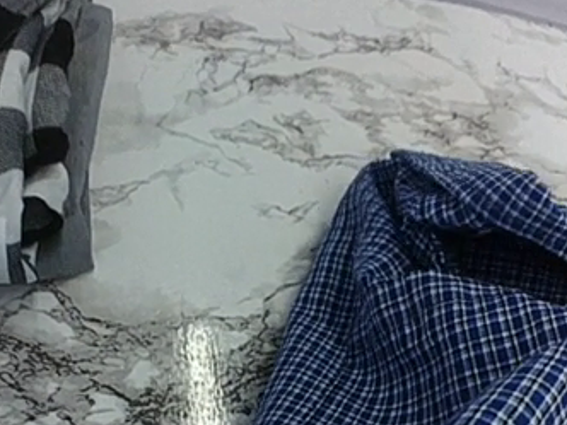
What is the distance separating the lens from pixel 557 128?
0.428 meters

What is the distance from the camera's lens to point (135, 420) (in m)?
0.244

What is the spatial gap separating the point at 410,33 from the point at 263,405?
318 mm

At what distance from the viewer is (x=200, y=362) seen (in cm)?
26.6

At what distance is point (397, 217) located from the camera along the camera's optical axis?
27.8cm

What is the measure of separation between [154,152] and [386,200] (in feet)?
0.430

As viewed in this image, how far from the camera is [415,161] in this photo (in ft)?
0.917

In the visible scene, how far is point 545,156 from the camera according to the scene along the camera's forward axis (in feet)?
1.330

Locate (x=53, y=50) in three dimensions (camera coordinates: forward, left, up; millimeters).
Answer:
(272, 117, 84)

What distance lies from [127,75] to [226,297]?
15.6 centimetres

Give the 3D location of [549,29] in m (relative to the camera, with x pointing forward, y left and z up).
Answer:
(0.504, -0.254, 0.185)

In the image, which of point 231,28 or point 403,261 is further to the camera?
point 231,28

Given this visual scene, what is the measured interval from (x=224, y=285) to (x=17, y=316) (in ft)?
0.344

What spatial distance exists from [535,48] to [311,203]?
0.299 meters

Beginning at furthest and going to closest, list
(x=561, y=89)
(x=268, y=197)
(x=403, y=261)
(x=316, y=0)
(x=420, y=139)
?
(x=561, y=89) > (x=316, y=0) > (x=420, y=139) > (x=268, y=197) > (x=403, y=261)

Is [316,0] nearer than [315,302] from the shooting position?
No

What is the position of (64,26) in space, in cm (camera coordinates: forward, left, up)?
(28.5, 11.8, 10.1)

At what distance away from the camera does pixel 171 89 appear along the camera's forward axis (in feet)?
1.134

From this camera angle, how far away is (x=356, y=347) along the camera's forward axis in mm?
243

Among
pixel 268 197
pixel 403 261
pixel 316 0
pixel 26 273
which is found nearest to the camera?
pixel 26 273

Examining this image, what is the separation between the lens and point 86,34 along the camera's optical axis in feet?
1.067

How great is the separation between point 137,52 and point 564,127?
33.2 cm
